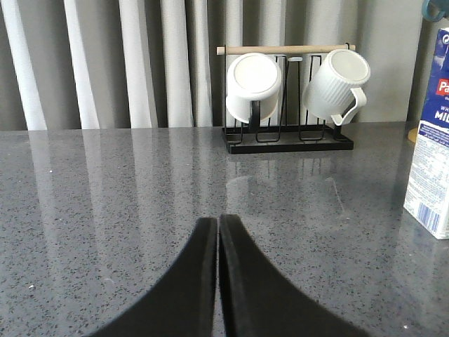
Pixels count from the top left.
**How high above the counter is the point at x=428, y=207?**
2.7 centimeters

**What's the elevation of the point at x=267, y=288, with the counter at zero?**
15.2 centimeters

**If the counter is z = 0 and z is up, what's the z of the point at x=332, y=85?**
12.1 centimeters

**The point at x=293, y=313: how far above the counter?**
15.3 centimeters

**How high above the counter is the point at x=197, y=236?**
14.8 centimeters

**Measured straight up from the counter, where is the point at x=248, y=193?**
0.0 centimeters

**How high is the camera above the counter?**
20.3 centimeters

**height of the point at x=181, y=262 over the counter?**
15.0 centimeters

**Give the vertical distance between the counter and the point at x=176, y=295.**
15.2 centimeters

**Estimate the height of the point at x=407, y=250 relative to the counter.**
0.0 centimeters

